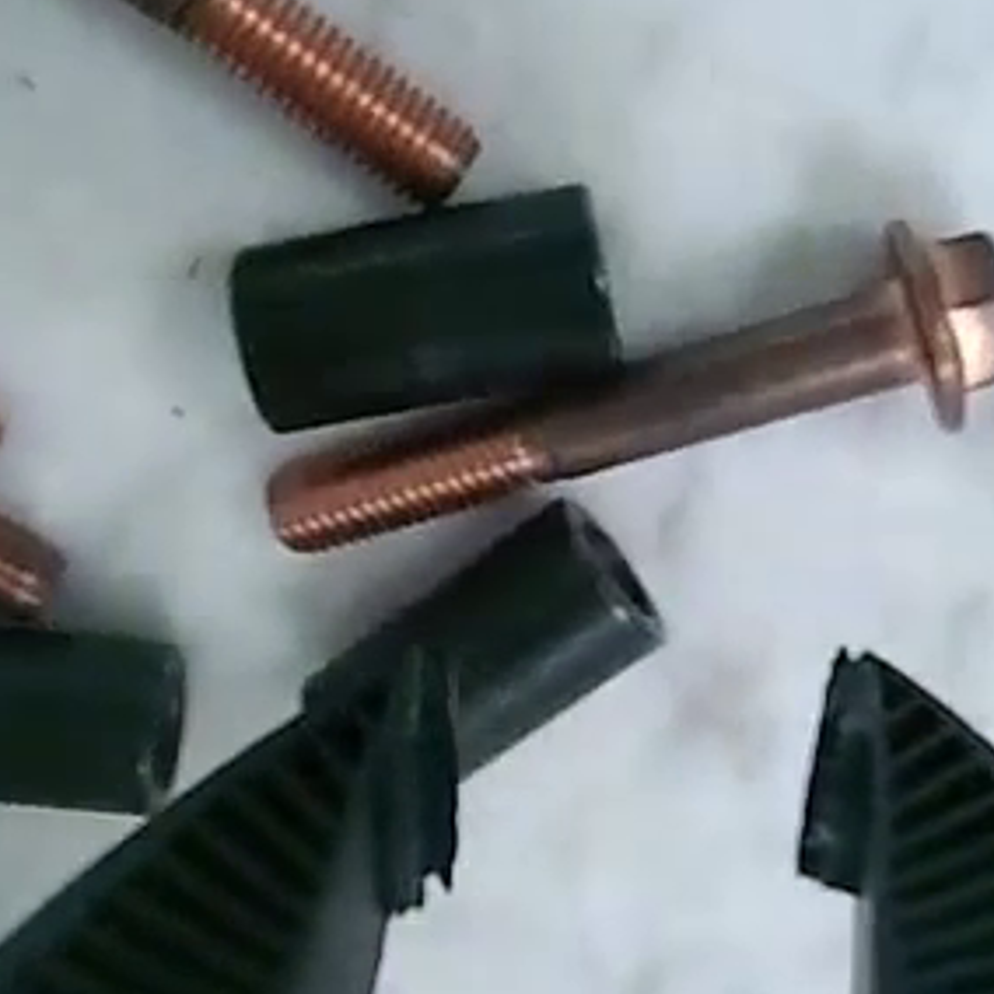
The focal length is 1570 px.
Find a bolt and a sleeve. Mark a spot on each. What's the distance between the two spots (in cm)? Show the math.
Bolt: at (659, 386), depth ≈ 14.0 cm
Sleeve: at (425, 306), depth ≈ 13.3 cm
Gap in the image plane ≈ 2.1 cm
Depth gap = 14.0 - 13.3 = 0.7 cm
Distance = sqrt(gap in the image plane^2 + depth gap^2) = sqrt(2.1^2 + 0.7^2) = 2.2 cm
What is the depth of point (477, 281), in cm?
13.2
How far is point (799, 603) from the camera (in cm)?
15.6
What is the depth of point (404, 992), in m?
0.17
